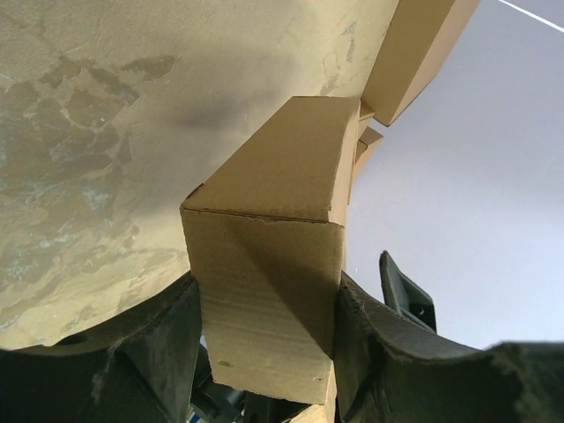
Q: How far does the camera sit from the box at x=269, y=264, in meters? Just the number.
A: 0.12
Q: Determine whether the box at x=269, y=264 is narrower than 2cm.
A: No.
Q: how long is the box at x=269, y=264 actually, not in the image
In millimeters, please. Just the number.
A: 145
